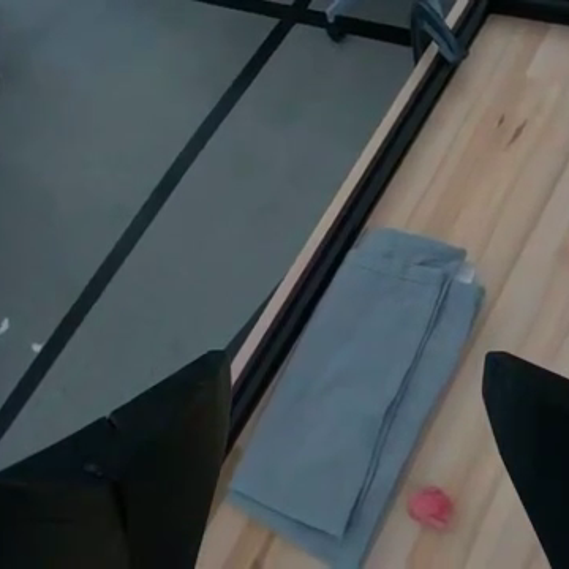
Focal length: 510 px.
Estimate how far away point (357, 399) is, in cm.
38.8
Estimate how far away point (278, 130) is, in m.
1.69
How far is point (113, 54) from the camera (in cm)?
210.4
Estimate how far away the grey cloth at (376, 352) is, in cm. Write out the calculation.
True size ~ 25.0 cm
Edges: (288, 538), (430, 240)
Size in the image = sqrt((430 - 288)**2 + (538 - 240)**2) = 330 px
Distance = focal length * true size / size in the image = 510 * 25.0 / 330 = 38.6 cm
